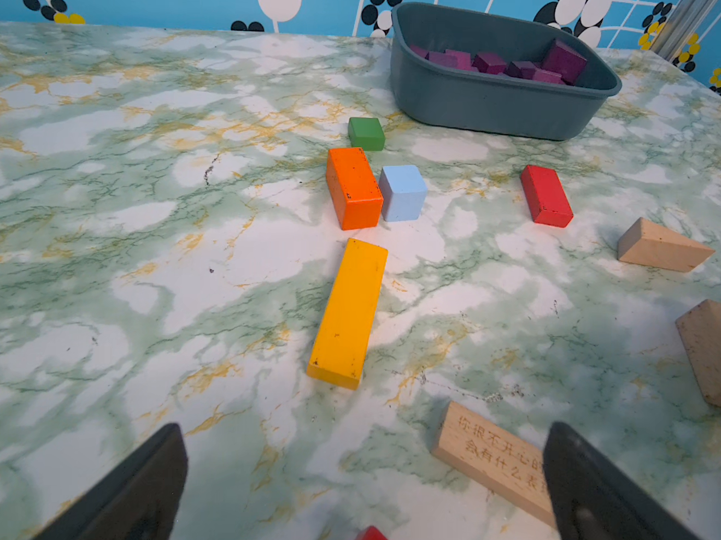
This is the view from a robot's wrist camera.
Tap the yellow bar on its left side, camera view. Does the yellow bar end up closer or farther, relative to the engraved tan block at [487, 453]?
1. farther
2. closer
-> 2
Is the engraved tan block at [487, 453] neither right of the centre nor in the exact middle of the photo?
1. yes
2. no
-> 2
Which has less clearance from the photo's bottom edge, the orange block at [349, 173] or the engraved tan block at [487, 453]?
1. the engraved tan block
2. the orange block
-> 1
Which would a tape measure from the camera show a bigger reading for, the orange block at [349, 173] or the engraved tan block at [487, 453]?
1. the engraved tan block
2. the orange block
-> 2
